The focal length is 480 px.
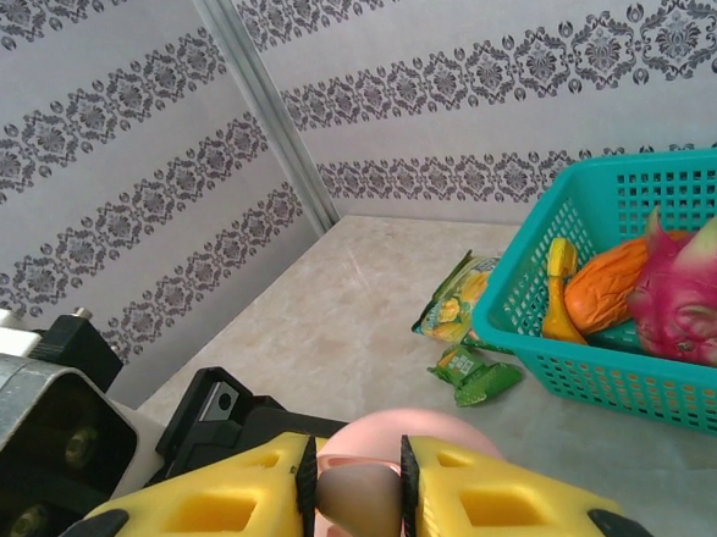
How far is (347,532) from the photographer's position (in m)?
0.086

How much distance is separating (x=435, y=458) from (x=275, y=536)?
0.030m

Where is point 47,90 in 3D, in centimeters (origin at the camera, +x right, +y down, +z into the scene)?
(-38.6, -22.0, 59.3)

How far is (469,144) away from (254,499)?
1.959 ft

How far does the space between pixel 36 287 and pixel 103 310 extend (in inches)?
3.48

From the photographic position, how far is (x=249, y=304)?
765 millimetres

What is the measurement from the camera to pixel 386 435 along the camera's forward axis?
10.5cm

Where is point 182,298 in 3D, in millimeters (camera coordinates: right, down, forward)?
(-275, 47, 748)

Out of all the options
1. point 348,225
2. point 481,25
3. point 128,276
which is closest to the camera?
point 481,25

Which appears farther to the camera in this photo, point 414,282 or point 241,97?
point 241,97

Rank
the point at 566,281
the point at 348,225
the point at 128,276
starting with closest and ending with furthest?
the point at 566,281 → the point at 128,276 → the point at 348,225

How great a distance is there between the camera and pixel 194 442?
0.149m

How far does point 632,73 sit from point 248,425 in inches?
18.55

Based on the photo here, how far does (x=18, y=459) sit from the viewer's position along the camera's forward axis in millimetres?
93

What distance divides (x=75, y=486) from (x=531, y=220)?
423 millimetres

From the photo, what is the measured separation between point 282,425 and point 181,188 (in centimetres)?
65.3

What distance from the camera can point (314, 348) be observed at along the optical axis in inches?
23.93

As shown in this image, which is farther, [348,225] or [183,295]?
[348,225]

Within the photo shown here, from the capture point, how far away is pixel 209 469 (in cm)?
7.5

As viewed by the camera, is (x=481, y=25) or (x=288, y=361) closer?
(x=481, y=25)

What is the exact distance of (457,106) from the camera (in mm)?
587

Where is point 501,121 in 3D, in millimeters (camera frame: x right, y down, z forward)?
(167, -172, 563)

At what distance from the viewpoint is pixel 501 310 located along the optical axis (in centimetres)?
39.3
